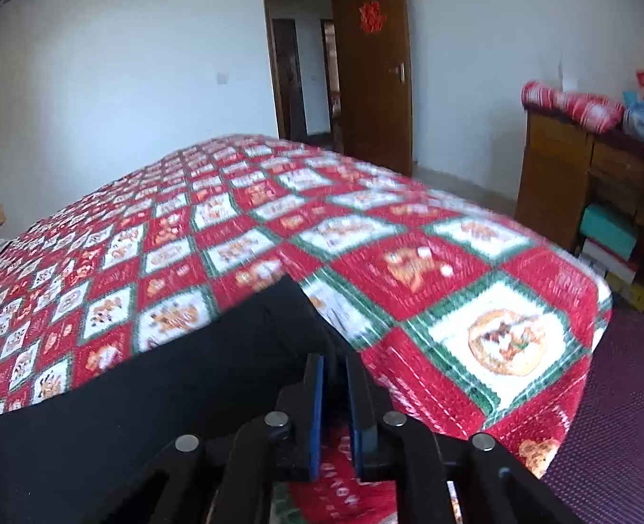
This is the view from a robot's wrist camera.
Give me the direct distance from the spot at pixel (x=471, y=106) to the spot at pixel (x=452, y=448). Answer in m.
2.200 m
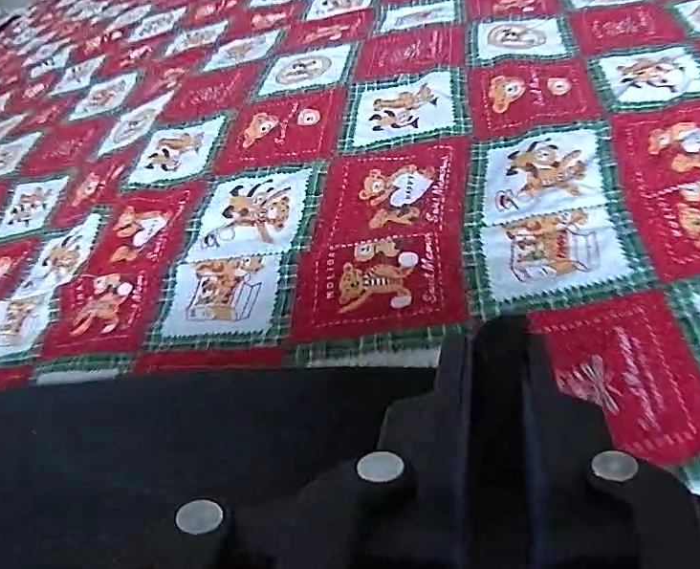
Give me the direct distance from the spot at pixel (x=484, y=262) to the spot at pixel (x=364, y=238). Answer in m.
0.077 m
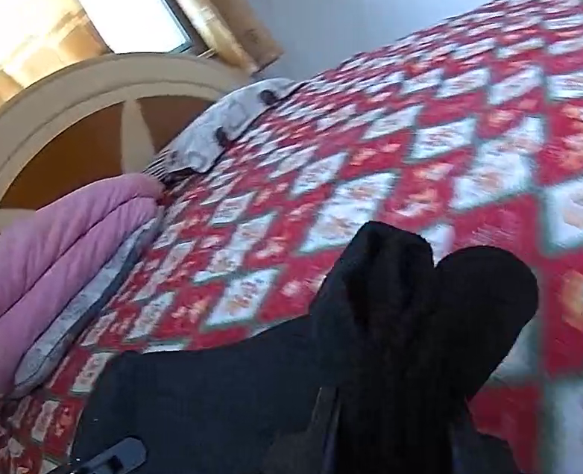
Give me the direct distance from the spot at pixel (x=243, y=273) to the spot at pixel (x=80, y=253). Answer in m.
0.471 m
